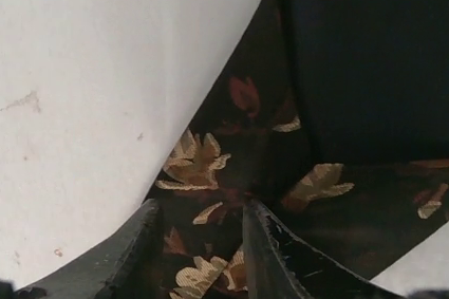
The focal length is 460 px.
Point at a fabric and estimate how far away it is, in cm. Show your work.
Location: (375, 111)
Edges: (244, 33), (423, 239)
Apparent size = √((423 - 244)² + (239 - 33)²) = 273 px
Physical size ≈ 8.0 cm
Distance from the camera = focal length · physical size / apparent size = 460 · 8.0 / 273 = 13.5 cm
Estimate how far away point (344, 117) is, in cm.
12.7
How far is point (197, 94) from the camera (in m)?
0.148
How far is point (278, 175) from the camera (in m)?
0.143
